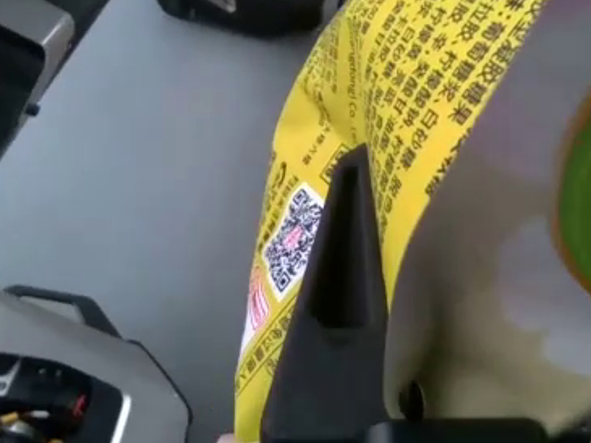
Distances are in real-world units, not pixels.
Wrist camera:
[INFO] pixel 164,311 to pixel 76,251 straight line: 0.24 m
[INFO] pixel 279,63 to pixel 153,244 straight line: 0.91 m
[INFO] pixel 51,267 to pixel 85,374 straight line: 0.46 m
